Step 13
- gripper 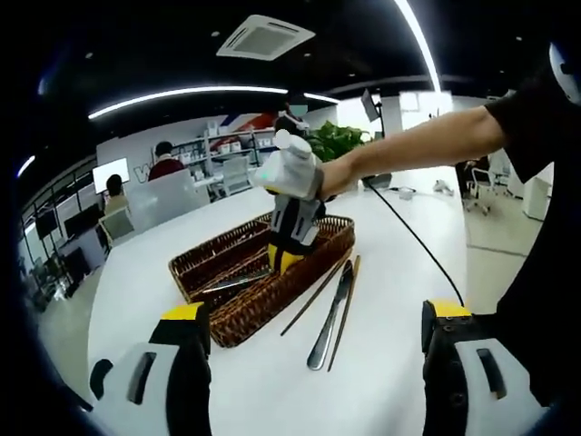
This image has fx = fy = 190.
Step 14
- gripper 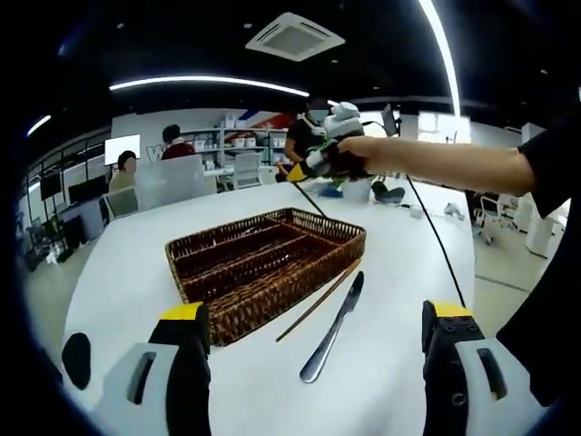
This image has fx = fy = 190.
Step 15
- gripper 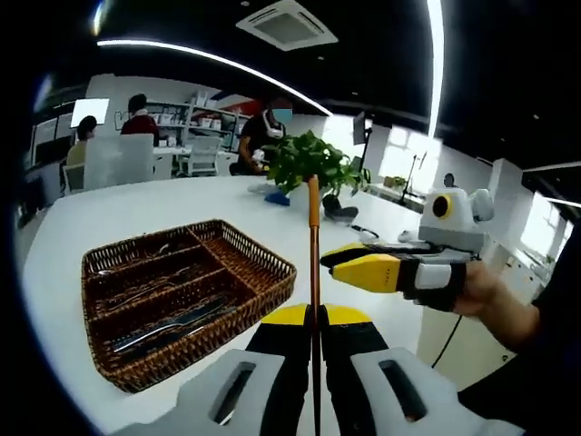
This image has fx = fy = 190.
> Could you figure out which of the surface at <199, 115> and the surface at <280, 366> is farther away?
The surface at <199, 115>
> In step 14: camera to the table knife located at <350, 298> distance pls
Roughly 0.27m
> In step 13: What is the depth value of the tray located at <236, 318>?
Roughly 0.20m
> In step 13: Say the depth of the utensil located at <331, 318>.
Roughly 0.23m
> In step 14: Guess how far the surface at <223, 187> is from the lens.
Roughly 2.88m
